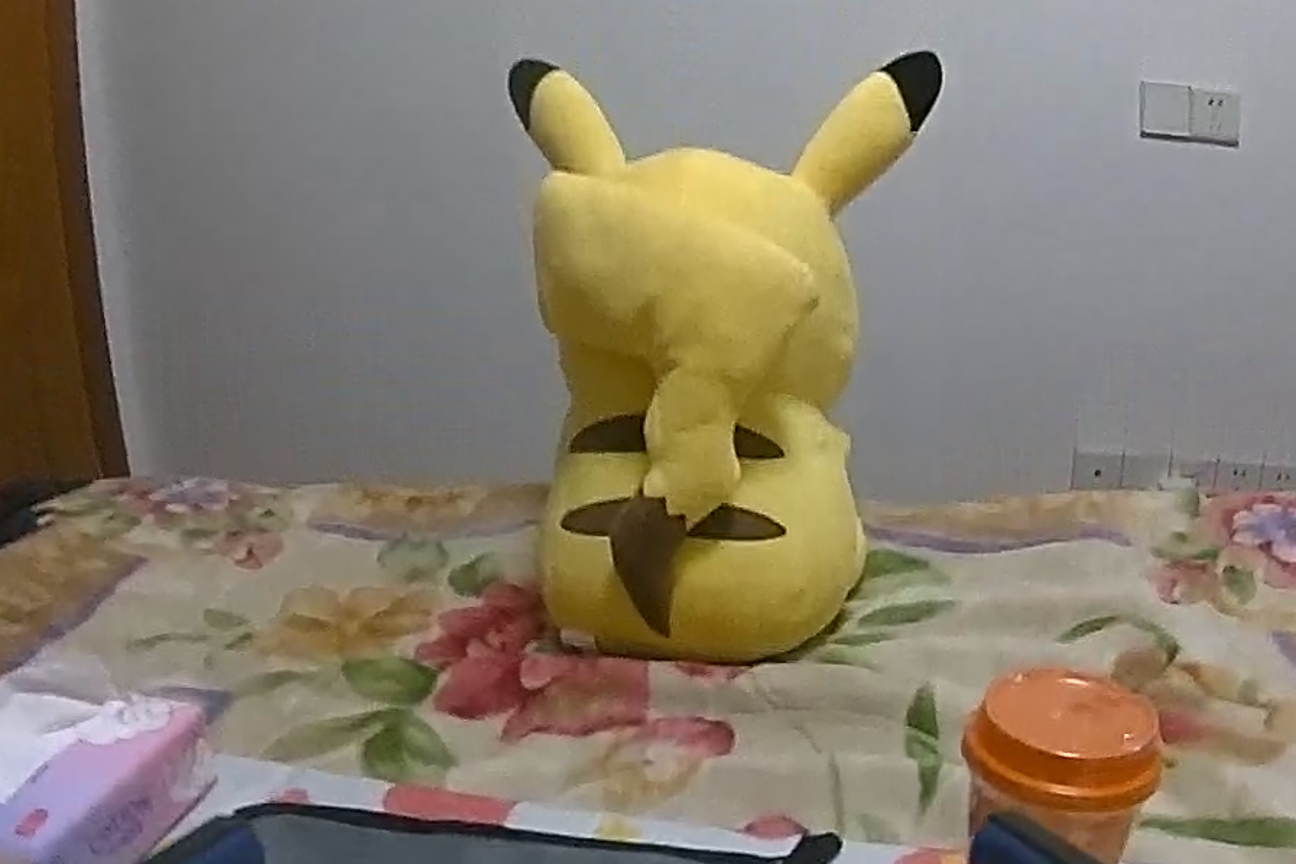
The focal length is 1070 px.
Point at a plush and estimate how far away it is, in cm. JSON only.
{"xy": [692, 279], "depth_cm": 66.5}
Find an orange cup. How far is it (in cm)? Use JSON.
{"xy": [1062, 749], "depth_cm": 37.1}
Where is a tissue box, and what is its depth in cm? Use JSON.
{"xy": [114, 788], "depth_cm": 50.7}
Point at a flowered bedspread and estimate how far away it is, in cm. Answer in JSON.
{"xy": [340, 624], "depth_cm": 86.5}
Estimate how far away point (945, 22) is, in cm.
144.9
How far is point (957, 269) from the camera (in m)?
1.596
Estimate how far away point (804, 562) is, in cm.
75.3
